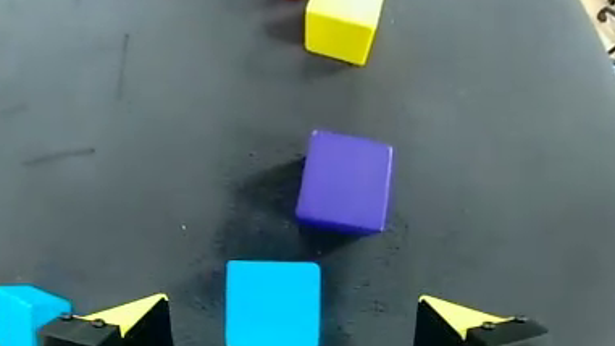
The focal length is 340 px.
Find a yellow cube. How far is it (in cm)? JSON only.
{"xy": [343, 15], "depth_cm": 12.8}
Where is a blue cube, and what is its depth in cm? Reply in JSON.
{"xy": [270, 295], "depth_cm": 10.3}
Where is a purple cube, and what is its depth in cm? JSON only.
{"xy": [346, 185], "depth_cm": 11.2}
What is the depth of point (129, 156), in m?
0.15
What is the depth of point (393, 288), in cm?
13.1
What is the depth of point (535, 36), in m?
0.16
